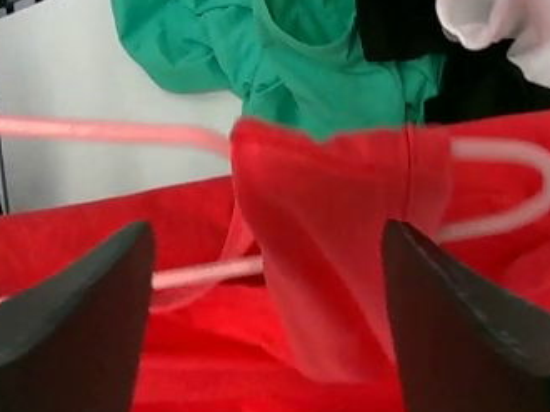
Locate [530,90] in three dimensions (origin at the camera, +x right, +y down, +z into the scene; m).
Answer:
(0.150, -0.068, 0.379)

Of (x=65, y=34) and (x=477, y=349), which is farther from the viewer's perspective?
(x=65, y=34)

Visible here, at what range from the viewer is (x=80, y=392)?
0.098m

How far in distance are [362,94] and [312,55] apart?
47mm

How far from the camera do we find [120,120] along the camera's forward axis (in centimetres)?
50.7

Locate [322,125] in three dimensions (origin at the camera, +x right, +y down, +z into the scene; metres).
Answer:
(0.030, -0.051, 0.407)

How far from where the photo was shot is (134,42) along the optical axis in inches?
20.23

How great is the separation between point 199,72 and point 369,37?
0.515 feet

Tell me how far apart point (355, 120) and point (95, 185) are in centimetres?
21.1

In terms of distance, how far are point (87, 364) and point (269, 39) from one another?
304mm

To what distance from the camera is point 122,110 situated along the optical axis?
1.671 feet

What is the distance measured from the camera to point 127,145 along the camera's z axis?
1.635 ft

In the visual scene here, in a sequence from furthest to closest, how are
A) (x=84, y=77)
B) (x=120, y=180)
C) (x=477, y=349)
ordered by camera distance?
(x=84, y=77) → (x=120, y=180) → (x=477, y=349)

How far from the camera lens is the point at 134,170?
49.0 centimetres

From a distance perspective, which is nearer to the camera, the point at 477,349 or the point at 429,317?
the point at 477,349

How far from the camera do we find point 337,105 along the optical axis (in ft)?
1.317

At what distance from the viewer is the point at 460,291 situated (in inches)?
3.99

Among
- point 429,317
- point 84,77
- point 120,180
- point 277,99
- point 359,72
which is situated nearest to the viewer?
point 429,317

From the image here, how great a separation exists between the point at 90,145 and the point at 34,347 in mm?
446

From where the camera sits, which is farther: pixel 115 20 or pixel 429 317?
pixel 115 20

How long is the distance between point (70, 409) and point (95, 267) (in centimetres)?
2.8

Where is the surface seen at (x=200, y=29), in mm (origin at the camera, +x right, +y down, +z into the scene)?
(-56, -134, 485)

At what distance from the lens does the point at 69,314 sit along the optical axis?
93mm
